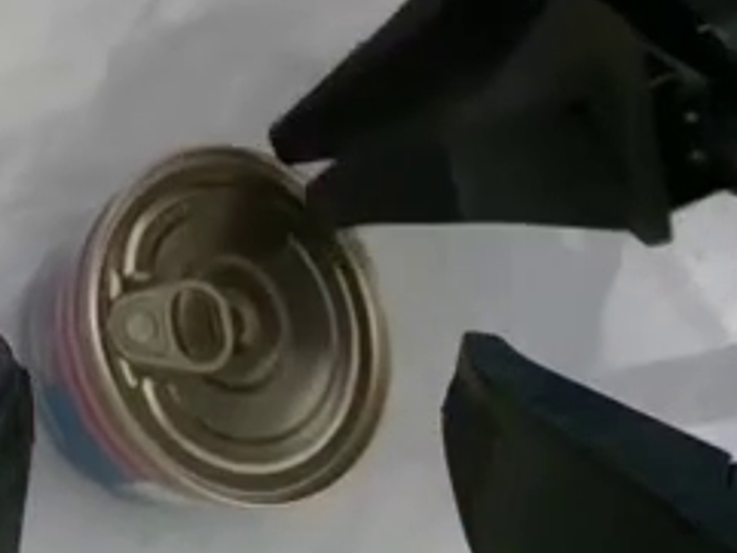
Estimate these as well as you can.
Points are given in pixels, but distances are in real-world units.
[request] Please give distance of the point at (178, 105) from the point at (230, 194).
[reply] About 62 mm, straight-line.
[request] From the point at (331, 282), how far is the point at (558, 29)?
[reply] Straight line: 80 mm.
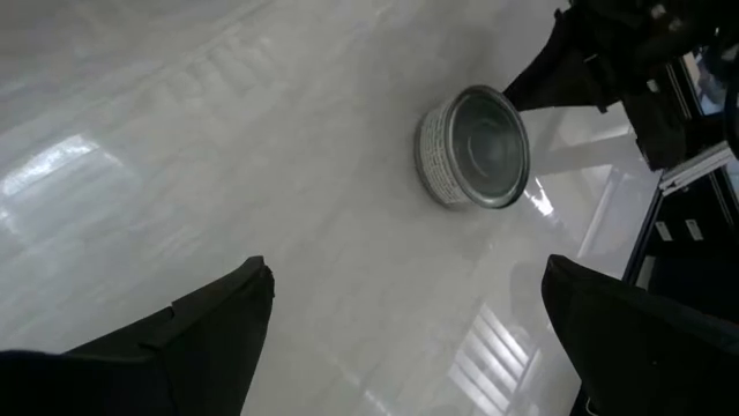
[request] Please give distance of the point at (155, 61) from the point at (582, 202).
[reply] About 382 mm, straight-line.
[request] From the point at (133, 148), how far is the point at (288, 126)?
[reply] Straight line: 76 mm.
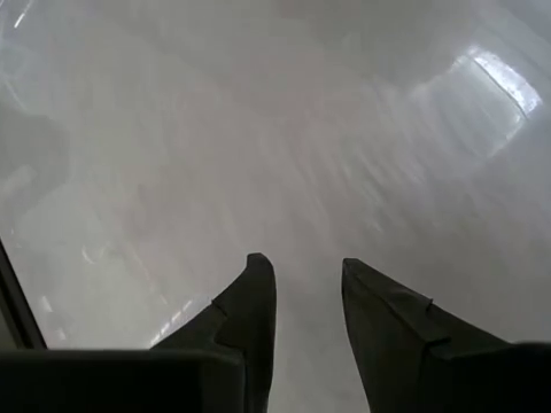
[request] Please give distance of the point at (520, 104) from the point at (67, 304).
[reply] About 210 mm, straight-line.
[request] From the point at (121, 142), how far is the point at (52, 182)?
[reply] Straight line: 53 mm.
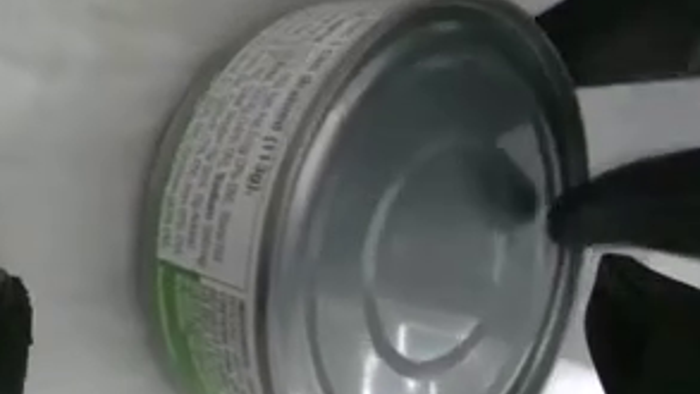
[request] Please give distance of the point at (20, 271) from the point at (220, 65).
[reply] About 49 mm, straight-line.
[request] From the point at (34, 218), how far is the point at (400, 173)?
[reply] Straight line: 56 mm.
